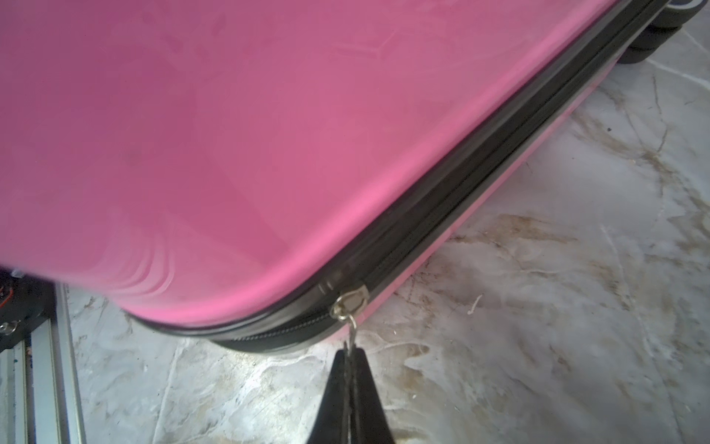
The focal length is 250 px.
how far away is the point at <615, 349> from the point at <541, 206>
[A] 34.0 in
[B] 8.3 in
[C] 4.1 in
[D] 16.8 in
C
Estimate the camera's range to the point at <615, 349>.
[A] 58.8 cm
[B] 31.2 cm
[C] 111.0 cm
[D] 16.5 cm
D
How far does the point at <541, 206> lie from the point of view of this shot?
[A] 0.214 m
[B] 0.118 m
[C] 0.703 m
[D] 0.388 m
A
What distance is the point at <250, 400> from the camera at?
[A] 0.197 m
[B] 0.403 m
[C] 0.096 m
A
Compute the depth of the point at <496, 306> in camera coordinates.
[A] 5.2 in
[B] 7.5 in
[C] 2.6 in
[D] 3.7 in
B
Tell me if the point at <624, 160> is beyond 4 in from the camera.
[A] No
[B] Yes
B
